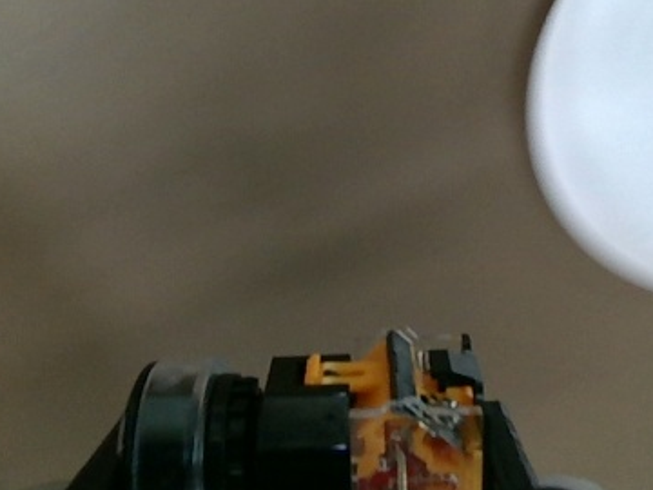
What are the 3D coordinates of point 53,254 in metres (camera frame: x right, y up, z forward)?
(-0.135, -0.004, 0.357)

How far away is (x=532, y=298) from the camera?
33.3cm

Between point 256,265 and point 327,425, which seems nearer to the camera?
point 327,425

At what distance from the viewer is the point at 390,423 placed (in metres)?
0.136

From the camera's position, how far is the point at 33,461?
0.440m

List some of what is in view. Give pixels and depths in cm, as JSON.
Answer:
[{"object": "orange switch", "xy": [358, 463], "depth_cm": 13.8}]

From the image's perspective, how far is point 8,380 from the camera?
406mm

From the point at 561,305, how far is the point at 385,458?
0.220 metres

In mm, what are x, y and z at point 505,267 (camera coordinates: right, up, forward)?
(83, -10, 326)

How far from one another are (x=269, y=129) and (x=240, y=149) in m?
0.017

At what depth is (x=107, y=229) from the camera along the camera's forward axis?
0.345 m

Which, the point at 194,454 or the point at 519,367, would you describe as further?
the point at 519,367

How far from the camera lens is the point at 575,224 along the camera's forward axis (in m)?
0.310

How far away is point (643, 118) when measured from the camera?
0.278 metres

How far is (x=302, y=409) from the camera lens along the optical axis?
0.139 metres

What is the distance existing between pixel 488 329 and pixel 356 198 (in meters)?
0.095

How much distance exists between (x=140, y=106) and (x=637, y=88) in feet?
0.690

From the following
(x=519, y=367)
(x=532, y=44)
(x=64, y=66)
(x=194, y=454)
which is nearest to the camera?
(x=194, y=454)
